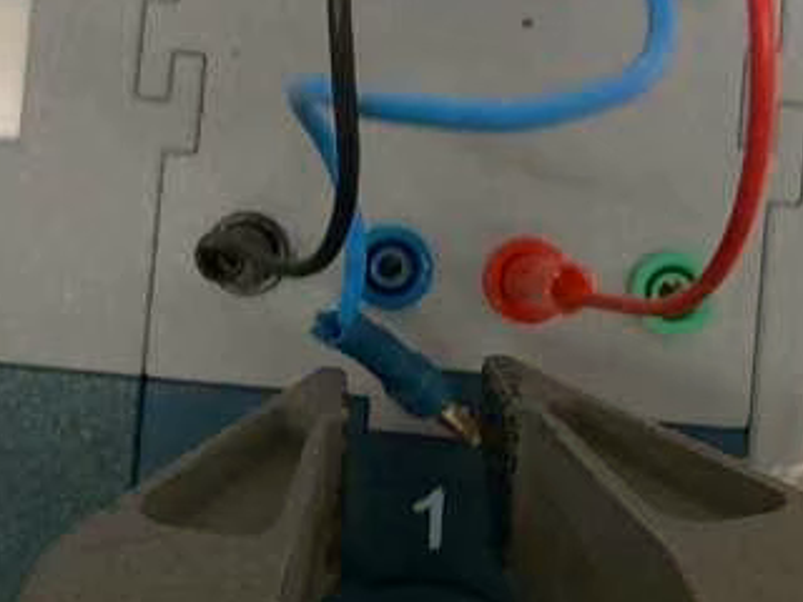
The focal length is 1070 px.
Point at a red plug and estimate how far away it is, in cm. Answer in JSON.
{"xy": [535, 282], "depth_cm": 17.0}
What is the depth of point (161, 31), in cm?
17.8
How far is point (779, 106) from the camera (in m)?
0.175
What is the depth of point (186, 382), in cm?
17.7
